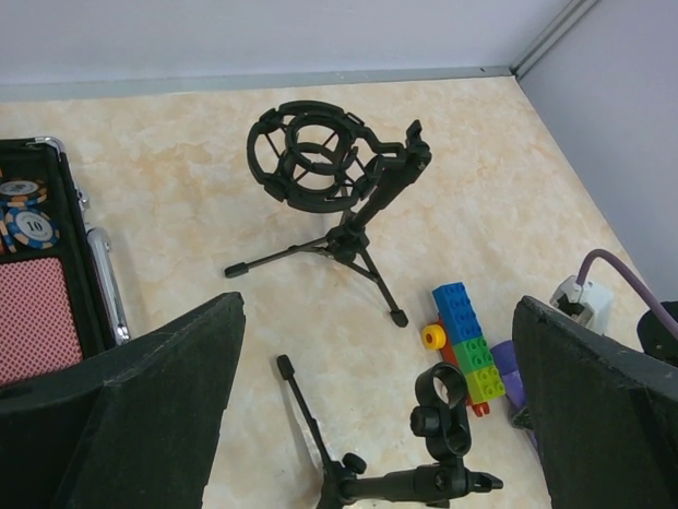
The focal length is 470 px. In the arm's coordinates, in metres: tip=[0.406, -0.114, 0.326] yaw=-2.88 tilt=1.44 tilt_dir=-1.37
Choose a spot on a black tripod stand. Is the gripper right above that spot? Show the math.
Black tripod stand: at (431, 484)
Where the gripper would land: (210, 450)
Error right in the image ≈ 0.107 m
Error up in the image ≈ -0.034 m
Image right, in the arm's axes = (cos(yaw), sin(yaw)) = (cos(-2.88), sin(-2.88)) = (-0.966, -0.259)
Image up, in the arm's axes = (-sin(yaw), cos(yaw)) = (0.259, -0.966)
Move = error right · image right + error up · image up = 0.107 · (-0.966, -0.259) + (-0.034) · (0.259, -0.966) = (-0.112, 0.005) m
Goal = tip + move = (0.406, -0.114) + (-0.112, 0.005) = (0.294, -0.109) m
Length of the move = √((-0.112)² + 0.005²) = 0.112 m
Lined up (within 0.02 m)? 0.112 ≥ 0.02, so no
